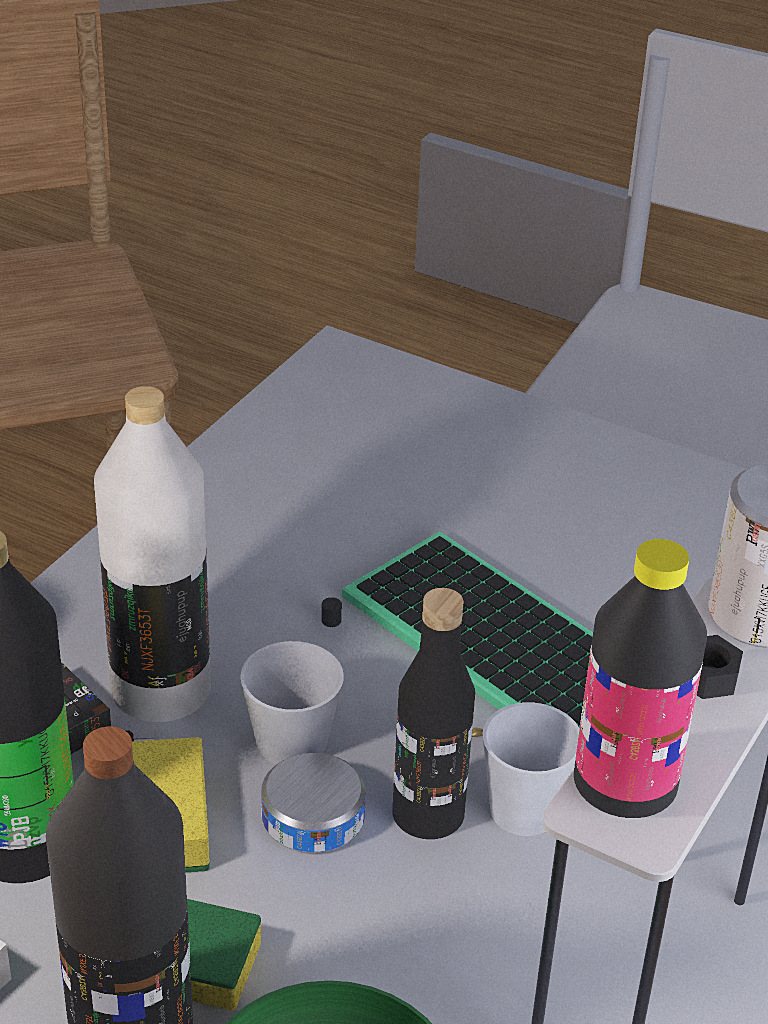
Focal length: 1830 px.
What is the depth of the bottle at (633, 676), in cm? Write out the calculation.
Real size ≈ 6.4 cm
Opposite edges: (588, 669), (697, 687)
Size in the image = √((697 − 588)² + (687 − 669)²) = 110 px
Distance = focal length × real size ÷ size in the image = 1830 × 6.4 ÷ 110 = 106.5 cm
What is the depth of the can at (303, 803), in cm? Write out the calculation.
Real size ≈ 8.3 cm
Opposite edges: (261, 803), (364, 803)
Size in the image = 364 − 261 = 103 px
Distance = focal length × real size ÷ size in the image = 1830 × 8.3 ÷ 103 = 147.5 cm
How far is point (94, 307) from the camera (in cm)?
258.7
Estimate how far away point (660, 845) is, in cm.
111.6
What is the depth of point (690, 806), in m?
1.142
